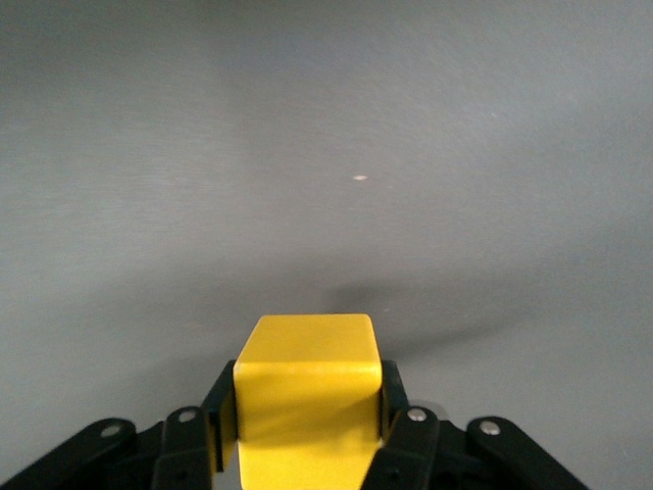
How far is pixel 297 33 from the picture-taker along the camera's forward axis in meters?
0.192

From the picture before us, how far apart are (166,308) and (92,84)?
0.398 feet

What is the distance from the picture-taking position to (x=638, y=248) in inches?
8.29

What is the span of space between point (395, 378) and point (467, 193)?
110 mm

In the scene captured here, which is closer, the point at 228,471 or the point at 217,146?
the point at 217,146

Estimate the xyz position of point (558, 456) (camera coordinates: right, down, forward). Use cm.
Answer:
(13.6, 12.5, 23.2)

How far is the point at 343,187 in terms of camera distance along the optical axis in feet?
0.674

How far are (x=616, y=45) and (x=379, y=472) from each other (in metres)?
0.225

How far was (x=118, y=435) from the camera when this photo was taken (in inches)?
4.27

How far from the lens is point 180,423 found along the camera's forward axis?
11.4 centimetres

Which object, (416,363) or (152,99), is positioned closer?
(152,99)

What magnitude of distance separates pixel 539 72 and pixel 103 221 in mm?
237

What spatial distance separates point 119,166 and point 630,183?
266mm

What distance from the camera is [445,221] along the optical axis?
208 mm

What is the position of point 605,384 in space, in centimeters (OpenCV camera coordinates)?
(15.9, 7.9, 22.4)

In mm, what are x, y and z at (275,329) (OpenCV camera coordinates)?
(-21, 33, 157)

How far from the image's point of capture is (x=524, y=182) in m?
0.205

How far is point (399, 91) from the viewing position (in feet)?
0.647

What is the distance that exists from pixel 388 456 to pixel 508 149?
0.551ft

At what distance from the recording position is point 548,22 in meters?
0.191

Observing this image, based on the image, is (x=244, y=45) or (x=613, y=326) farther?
(x=613, y=326)
